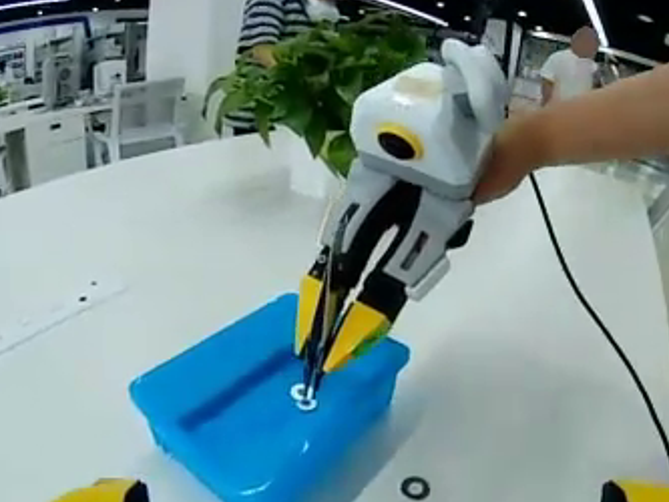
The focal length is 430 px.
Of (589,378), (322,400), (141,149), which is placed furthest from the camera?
(141,149)

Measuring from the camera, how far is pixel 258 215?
66.4 centimetres

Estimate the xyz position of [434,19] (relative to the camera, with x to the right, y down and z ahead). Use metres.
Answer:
(1.346, -3.376, 5.351)

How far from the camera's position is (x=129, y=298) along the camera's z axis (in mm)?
429

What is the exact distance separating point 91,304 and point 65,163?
2.262 meters

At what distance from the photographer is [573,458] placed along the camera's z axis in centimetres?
26.1

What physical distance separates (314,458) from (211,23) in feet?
10.607

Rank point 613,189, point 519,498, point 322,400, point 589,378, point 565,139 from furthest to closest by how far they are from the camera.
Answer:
point 613,189, point 589,378, point 322,400, point 565,139, point 519,498

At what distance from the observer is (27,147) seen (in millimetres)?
1955

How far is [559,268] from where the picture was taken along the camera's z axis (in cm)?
57.9

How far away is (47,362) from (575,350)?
1.747 feet

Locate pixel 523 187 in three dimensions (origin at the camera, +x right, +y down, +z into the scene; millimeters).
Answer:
(473, -170, 996)

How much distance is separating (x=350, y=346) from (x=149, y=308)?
27.1cm

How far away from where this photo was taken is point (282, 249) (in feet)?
1.829

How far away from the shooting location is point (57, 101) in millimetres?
2510

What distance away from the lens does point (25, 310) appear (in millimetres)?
388

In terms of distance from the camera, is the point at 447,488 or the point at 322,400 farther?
the point at 322,400

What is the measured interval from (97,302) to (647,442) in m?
0.566

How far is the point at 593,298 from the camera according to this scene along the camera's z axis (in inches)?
19.70

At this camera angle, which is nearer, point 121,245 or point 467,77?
point 467,77

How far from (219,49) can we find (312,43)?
262.4 cm

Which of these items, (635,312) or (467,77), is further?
(635,312)

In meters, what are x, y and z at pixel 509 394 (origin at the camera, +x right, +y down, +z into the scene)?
(0.151, 0.123, 0.331)
